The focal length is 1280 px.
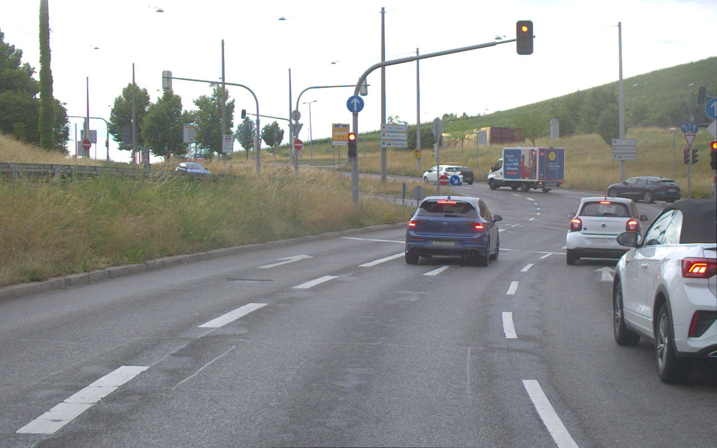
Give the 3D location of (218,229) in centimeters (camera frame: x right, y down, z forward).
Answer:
(-300, 22, 2789)

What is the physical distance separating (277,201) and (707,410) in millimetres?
24847

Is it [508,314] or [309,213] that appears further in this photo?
[309,213]

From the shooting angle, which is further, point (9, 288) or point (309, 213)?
point (309, 213)

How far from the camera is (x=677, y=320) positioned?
408 inches

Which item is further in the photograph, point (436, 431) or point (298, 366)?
point (298, 366)

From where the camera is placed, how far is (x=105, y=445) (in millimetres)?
7659

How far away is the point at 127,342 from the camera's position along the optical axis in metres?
12.4

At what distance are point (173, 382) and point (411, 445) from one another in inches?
115

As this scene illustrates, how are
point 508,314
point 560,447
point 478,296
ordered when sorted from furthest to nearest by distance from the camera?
point 478,296 → point 508,314 → point 560,447

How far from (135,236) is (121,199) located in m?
2.65

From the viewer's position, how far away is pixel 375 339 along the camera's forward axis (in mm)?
13128

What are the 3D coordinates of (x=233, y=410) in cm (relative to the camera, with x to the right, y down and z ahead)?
(-85, 131, 888)

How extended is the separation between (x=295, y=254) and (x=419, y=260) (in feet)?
10.3

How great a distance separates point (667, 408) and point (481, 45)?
3199 cm

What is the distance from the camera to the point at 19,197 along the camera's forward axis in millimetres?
22545

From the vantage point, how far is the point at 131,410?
8822mm

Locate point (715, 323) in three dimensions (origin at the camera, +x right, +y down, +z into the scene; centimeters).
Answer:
(272, 78, 967)

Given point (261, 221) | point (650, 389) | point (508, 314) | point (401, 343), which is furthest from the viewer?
point (261, 221)

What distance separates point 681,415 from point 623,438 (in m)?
1.24

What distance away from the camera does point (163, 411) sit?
28.7 feet

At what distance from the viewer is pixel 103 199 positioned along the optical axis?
999 inches

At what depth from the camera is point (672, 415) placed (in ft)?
29.9
